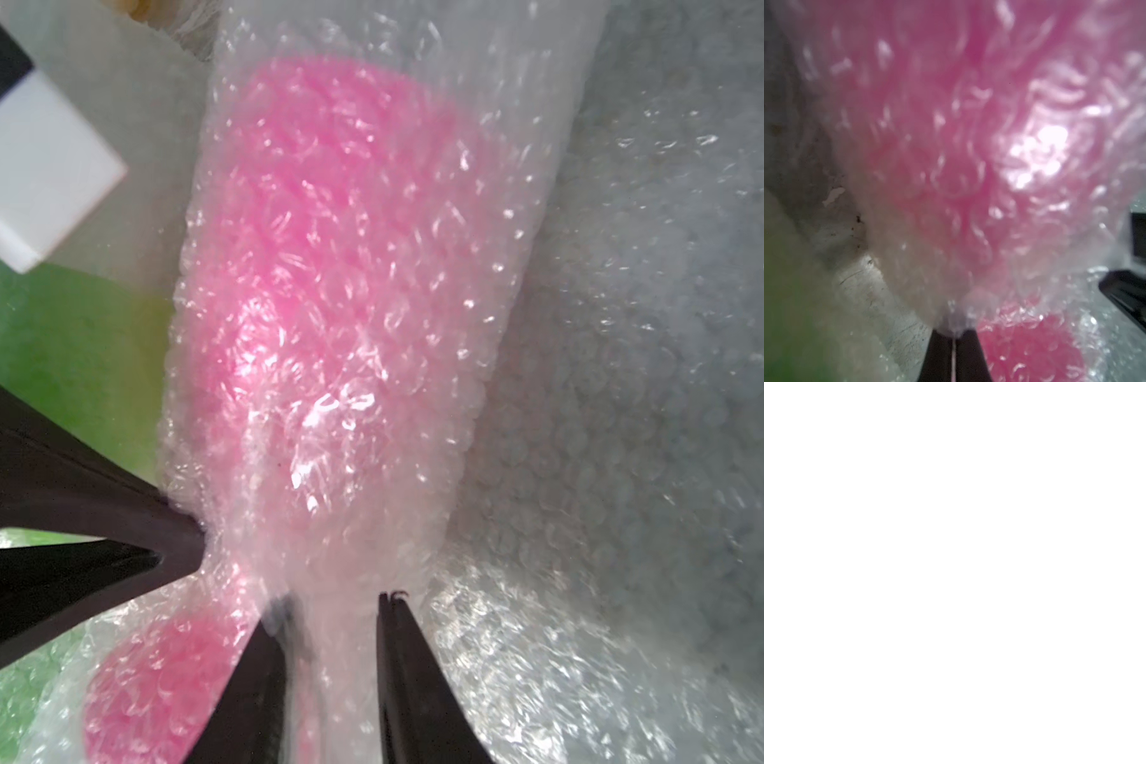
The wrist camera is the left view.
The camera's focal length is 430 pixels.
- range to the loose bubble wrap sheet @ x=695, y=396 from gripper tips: 0.125 metres.
